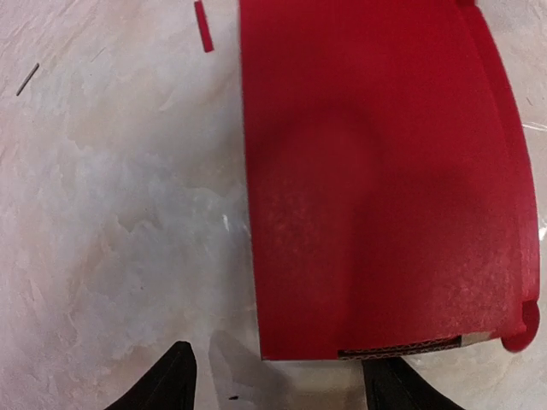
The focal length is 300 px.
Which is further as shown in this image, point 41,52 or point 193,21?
point 41,52

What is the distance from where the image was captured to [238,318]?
0.354ft

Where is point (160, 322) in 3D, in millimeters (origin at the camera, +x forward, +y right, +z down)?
(115, -48, 49)

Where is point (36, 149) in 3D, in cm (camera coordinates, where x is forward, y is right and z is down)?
(14.5, -14.8, -3.5)

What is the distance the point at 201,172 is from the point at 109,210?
5.0 centimetres

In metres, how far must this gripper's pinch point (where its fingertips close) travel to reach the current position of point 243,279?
0.03

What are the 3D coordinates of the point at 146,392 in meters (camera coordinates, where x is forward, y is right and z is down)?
(0.061, -0.032, 0.047)

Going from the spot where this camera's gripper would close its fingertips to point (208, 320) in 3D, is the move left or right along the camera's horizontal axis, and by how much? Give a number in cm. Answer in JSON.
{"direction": "left", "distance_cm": 2.7}

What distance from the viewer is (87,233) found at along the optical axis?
12.8cm

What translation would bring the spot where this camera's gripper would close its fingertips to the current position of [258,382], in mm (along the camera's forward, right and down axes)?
(10, -7, 18)

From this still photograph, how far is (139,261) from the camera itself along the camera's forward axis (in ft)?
0.39

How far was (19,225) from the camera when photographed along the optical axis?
143mm

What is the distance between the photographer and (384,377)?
0.07 meters

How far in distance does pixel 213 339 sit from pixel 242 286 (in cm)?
2.6

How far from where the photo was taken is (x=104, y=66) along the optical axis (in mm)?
137

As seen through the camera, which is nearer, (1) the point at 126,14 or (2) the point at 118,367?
(2) the point at 118,367

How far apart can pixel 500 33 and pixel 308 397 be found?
17.7 cm

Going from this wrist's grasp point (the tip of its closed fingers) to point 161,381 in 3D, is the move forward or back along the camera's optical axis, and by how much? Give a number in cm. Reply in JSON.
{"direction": "back", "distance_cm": 2.7}

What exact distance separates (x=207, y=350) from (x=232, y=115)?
0.311ft

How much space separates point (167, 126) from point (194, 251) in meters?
0.06

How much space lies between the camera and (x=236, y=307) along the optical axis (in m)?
0.11

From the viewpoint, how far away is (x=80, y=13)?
15.2 centimetres

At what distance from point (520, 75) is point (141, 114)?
172 millimetres

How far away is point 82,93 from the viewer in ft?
0.46

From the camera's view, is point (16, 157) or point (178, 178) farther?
point (16, 157)
